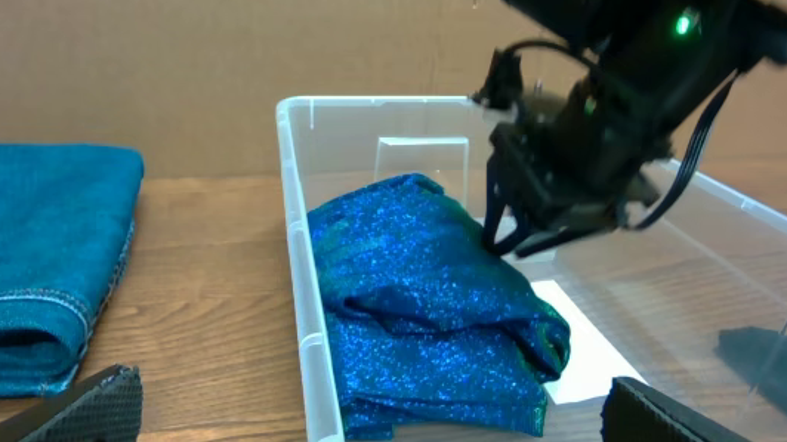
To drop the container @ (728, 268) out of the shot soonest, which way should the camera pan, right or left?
Left.
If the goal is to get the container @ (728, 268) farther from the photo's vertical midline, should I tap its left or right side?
Left.
